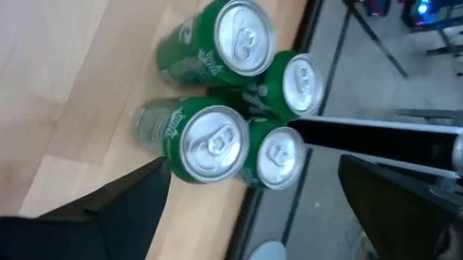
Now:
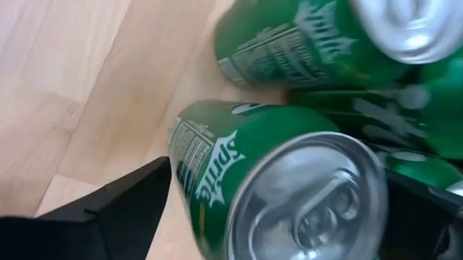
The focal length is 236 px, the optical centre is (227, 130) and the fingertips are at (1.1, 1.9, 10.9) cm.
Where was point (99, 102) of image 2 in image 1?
[76, 101]
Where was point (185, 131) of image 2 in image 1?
[151, 114]
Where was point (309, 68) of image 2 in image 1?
[208, 78]
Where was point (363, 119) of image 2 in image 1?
[247, 103]
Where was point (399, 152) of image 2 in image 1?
[257, 118]
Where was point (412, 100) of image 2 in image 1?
[262, 92]
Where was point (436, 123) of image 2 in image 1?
[273, 103]
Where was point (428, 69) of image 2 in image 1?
[266, 77]
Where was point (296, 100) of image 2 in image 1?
[213, 93]
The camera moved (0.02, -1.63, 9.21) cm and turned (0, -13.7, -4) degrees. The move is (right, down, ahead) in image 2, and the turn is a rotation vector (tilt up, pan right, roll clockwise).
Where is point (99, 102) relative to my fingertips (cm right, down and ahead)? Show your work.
In image 1: (76, 101)
Lens distortion: small
Without the rotation = (76, 101) rotated by (0, 13.7, 4) degrees = (148, 97)
Disparity in x = 148 - 99 = 49 px
Pixels from centre = 148 - 227 = -79 px
Depth = (focal length · move right - pixels from centre · move ahead) / disparity = (236 · 0.02 - (-79) · 9.21) / 49 = (4.72 - (-727.59)) / 49 = 732.31 / 49 = 14.9 cm
Right of the camera = (x - centre x) · depth / focal length = (99 - 227) · 14.9 / 236 = -8.1 cm
Down from the camera = (y - centre y) · depth / focal length = (102 - 130) · 14.9 / 236 = -1.8 cm
From the fingertips = (right, down, depth) - fingertips = (-8.1, -1.8, 14.9) - (1.1, 1.9, 10.9) = (-9.2, -3.7, 4.0) cm
Would closing now pinch that exact spot? no
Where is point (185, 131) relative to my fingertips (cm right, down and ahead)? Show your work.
In image 1: (151, 114)
Lens distortion: small, but there's too little parallax to triangulate reliably
Depth ≈ 11.3 cm
Right of the camera = (x - centre x) · depth / focal length = (185 - 227) · 11.3 / 236 = -2.0 cm
Down from the camera = (y - centre y) · depth / focal length = (131 - 130) · 11.3 / 236 = 0.0 cm
From the fingertips = (right, down, depth) - fingertips = (-2.0, 0.0, 11.3) - (1.1, 1.9, 10.9) = (-3.1, -1.9, 0.4) cm
Would closing now pinch that exact spot? maybe
